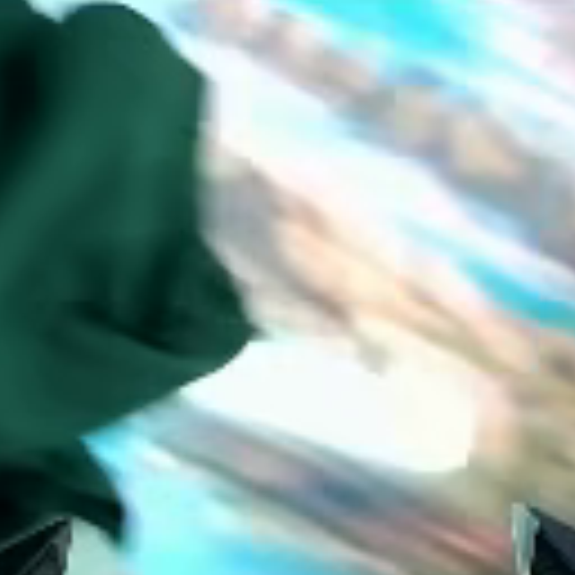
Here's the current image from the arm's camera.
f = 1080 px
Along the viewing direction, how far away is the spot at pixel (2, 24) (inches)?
The spot at pixel (2, 24) sits about 13.8 in away.
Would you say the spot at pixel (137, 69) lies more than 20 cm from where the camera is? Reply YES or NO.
YES
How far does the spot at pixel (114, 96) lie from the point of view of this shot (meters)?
I'd say 0.365 m.
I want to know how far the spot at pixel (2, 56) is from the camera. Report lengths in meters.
It's roughly 0.349 m from the lens.
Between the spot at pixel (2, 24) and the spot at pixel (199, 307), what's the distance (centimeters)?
Just about 11.2 cm.
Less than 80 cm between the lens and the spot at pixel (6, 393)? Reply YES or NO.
YES
